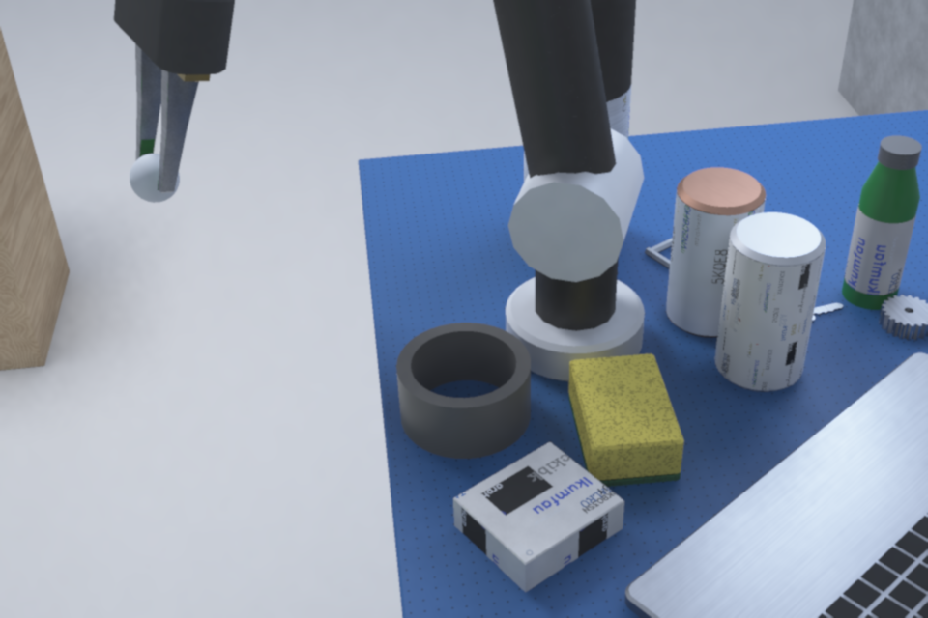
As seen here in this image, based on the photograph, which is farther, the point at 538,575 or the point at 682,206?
the point at 682,206

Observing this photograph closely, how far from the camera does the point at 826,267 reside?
3.294 feet

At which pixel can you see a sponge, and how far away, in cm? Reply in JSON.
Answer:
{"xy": [624, 420], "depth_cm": 80.2}

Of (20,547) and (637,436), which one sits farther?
(20,547)

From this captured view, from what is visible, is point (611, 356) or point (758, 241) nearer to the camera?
point (758, 241)

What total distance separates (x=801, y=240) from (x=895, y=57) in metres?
2.18

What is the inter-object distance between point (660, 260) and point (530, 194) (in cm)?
24.0

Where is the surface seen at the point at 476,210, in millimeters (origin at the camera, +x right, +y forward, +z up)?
(11, 1096, 92)

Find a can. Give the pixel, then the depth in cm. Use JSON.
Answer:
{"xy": [768, 300], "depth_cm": 82.3}

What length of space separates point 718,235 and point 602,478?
0.21 metres

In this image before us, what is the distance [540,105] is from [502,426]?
0.733 ft

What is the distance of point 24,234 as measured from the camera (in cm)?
224.1

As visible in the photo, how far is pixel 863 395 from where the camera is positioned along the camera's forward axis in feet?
2.80

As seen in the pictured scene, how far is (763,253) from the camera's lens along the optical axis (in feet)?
2.65

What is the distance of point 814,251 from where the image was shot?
0.81m

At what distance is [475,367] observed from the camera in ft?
2.92

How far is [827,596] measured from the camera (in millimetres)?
708

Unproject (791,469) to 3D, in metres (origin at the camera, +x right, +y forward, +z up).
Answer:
(0.222, 0.794, -0.109)

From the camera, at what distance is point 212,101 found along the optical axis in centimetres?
320.2
